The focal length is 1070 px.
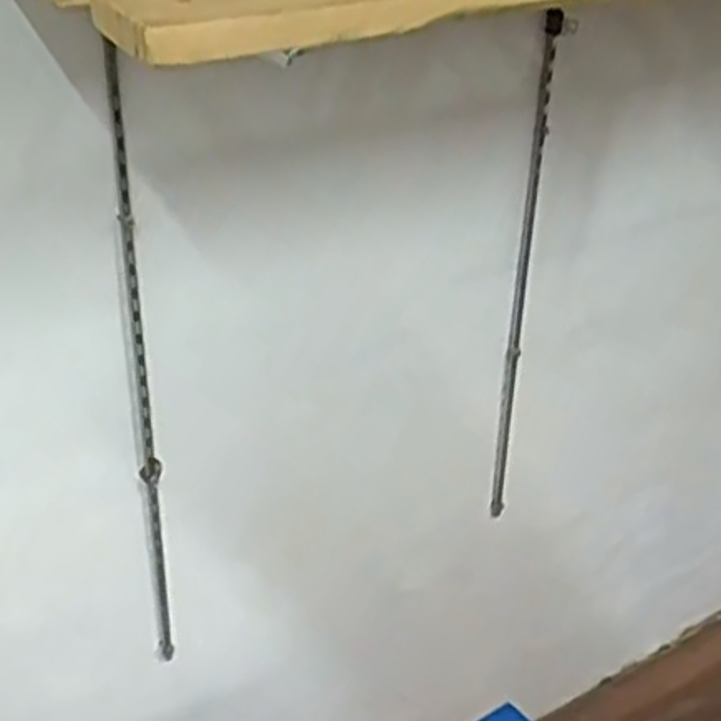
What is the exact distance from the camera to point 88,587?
1.196 metres

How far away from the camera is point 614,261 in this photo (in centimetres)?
144.0

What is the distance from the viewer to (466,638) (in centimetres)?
158.5

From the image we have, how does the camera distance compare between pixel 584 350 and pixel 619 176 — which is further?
pixel 584 350

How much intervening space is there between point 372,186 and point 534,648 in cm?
88.2

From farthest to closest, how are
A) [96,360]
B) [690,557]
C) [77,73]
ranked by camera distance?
[690,557]
[96,360]
[77,73]

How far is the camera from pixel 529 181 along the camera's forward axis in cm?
124.9

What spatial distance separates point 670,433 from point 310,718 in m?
0.717

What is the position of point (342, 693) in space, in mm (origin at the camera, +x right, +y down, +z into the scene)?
(-26, 468, 1516)

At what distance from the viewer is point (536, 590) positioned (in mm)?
1695

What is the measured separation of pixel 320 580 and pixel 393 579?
0.371ft

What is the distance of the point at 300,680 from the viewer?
1477 mm

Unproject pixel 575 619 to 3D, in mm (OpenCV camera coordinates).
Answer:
(357, 428, 1786)

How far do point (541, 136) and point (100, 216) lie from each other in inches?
20.70

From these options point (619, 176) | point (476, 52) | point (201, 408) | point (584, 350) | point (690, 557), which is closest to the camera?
point (476, 52)

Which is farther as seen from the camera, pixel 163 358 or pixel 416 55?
pixel 163 358

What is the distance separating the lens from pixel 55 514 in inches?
43.49

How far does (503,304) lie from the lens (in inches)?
53.01

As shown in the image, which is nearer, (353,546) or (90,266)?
(90,266)

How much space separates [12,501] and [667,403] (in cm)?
103.1

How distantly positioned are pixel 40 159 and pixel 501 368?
2.275 ft

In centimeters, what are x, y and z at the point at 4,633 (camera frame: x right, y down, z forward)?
(-38.9, 29.9, 117.4)

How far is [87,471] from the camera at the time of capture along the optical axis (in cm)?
108.4
